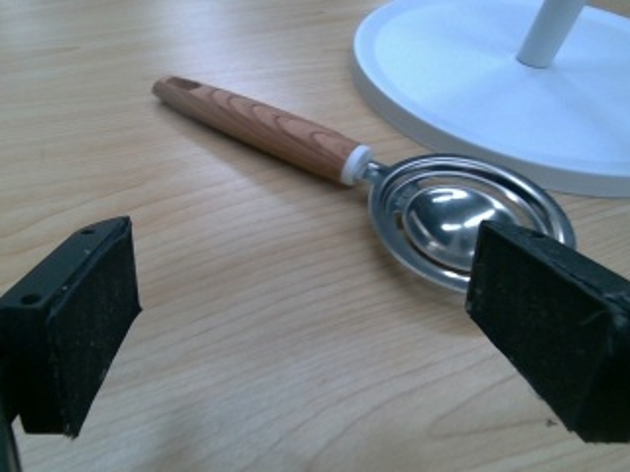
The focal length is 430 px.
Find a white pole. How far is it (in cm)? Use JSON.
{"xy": [534, 50], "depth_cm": 23.8}
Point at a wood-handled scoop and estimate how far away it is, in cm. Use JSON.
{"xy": [438, 191], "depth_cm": 17.0}
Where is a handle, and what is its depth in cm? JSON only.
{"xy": [284, 134], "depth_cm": 18.5}
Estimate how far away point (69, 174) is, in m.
0.19
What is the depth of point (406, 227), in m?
0.16
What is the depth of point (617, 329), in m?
0.06
